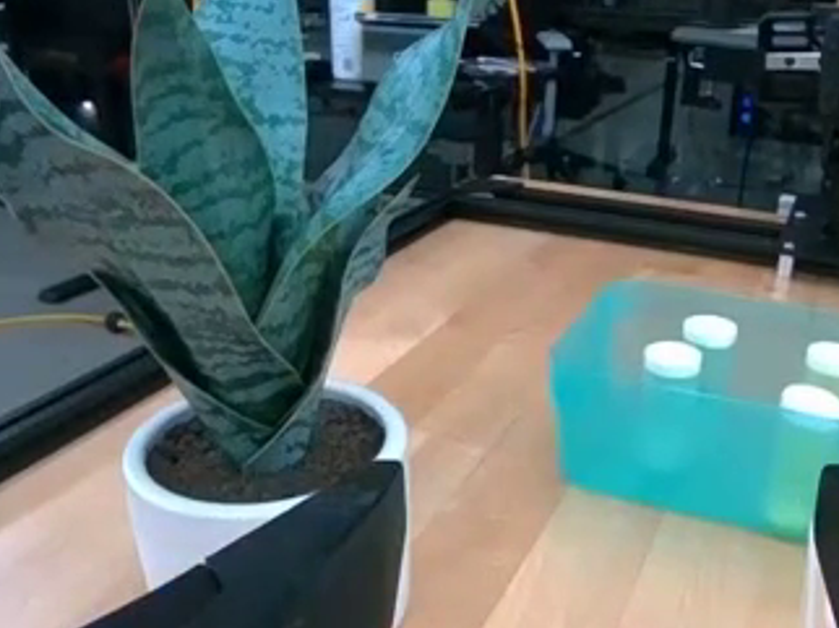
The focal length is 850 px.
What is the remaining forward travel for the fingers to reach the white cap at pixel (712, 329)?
32.1 centimeters.
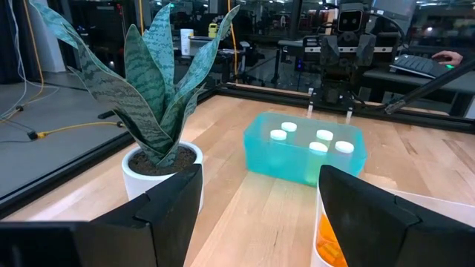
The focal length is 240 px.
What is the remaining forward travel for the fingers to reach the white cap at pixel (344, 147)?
26.0 centimeters.
